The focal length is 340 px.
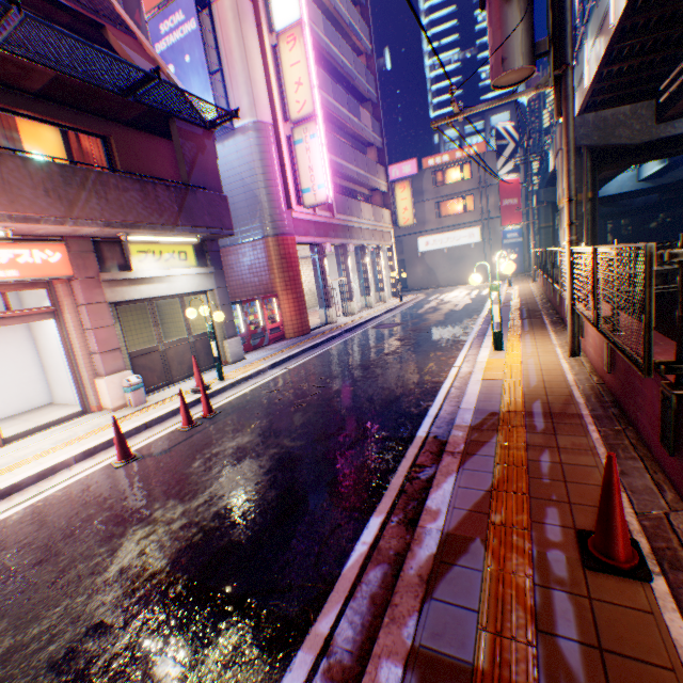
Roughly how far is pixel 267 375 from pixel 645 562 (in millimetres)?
9142

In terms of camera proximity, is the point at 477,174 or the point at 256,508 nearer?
the point at 256,508

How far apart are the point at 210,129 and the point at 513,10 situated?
320 inches

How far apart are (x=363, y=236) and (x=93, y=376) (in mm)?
17882

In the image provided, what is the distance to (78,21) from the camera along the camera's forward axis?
9.59 metres

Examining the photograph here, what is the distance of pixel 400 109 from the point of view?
59.7 meters

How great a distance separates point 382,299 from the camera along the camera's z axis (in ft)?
85.0

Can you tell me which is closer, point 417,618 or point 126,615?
point 417,618

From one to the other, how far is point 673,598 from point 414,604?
1695mm

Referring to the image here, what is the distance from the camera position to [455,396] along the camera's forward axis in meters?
6.62

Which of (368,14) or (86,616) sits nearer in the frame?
(86,616)

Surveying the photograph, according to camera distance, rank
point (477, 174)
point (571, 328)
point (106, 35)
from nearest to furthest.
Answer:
point (571, 328)
point (106, 35)
point (477, 174)

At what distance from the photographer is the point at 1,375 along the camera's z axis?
9.13 meters

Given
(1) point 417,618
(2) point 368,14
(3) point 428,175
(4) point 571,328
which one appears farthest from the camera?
(3) point 428,175

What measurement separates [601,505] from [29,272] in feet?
32.6

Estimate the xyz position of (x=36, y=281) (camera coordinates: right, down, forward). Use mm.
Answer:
(-6559, -1298, 7352)

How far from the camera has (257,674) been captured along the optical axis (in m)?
2.36

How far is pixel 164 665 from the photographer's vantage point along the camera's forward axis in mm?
2516

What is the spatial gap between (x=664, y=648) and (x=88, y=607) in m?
4.39

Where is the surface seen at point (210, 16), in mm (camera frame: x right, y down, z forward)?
(-5156, -12816, 13469)

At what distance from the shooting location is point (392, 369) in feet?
29.8

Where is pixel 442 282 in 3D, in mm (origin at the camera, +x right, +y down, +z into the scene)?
(10742, -6309, 36375)

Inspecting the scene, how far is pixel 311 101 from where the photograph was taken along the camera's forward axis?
14.3 metres
